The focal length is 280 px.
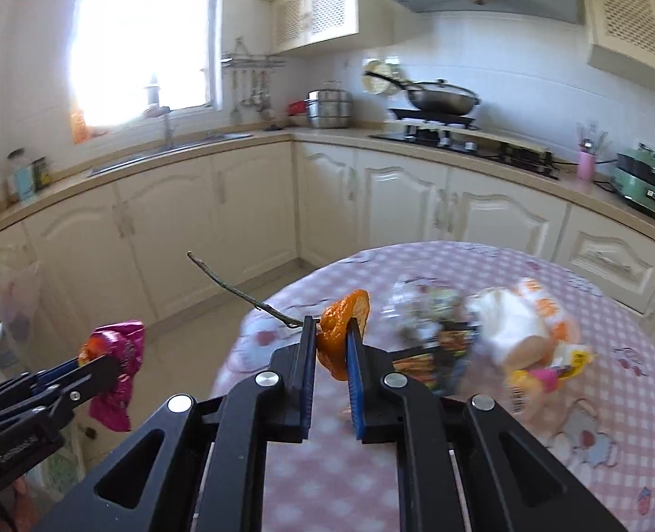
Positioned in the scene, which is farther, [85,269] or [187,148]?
[187,148]

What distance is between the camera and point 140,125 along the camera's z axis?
118.0 centimetres

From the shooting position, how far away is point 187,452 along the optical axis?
52mm

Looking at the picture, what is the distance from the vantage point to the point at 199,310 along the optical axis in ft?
4.254

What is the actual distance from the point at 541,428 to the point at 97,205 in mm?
1251

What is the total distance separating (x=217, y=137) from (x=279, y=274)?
84.6 cm

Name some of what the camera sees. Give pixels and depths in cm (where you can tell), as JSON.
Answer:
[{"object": "white paper cup", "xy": [518, 328], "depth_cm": 20.6}, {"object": "orange peel", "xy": [343, 323], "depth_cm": 11.1}, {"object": "thin twig", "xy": [237, 289]}, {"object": "clear wrapper", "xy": [426, 310]}, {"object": "clear bag", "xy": [18, 297]}, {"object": "round pink checked table", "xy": [521, 434], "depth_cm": 4.8}]

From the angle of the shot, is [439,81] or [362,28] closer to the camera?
[439,81]

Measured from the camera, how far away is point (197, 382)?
98.3 cm

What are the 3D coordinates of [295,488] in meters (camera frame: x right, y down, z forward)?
(-0.021, 0.149, 0.146)

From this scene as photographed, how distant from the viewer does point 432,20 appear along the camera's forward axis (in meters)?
0.999

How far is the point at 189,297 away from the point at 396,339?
1.206 metres

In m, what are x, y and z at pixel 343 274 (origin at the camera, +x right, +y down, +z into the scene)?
(0.020, 0.010, 0.371)

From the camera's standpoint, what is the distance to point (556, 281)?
1.089 feet

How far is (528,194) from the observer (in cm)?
65.9

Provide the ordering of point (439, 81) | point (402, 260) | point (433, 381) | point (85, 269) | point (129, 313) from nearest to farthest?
point (433, 381) < point (402, 260) < point (85, 269) < point (439, 81) < point (129, 313)

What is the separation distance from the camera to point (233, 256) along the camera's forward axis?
4.376 feet

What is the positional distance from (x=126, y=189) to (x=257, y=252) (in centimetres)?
73.7
